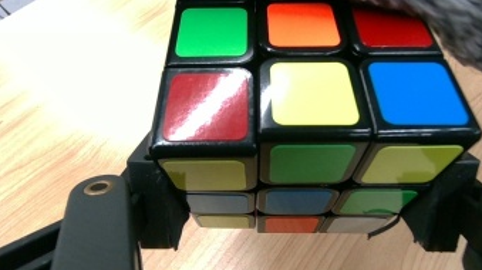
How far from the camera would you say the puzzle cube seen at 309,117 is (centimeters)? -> The depth is 6.2 centimeters.
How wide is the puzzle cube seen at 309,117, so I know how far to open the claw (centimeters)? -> I'd say 6.6 centimeters.
